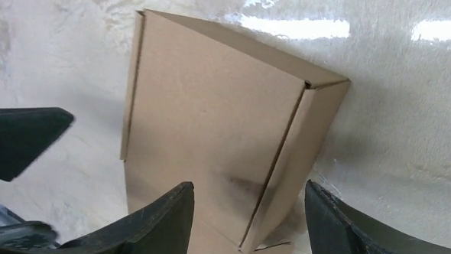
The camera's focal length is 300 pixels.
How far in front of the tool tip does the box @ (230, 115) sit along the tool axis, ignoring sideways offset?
Roughly 27 millimetres.

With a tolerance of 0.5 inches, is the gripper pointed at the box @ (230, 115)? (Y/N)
N

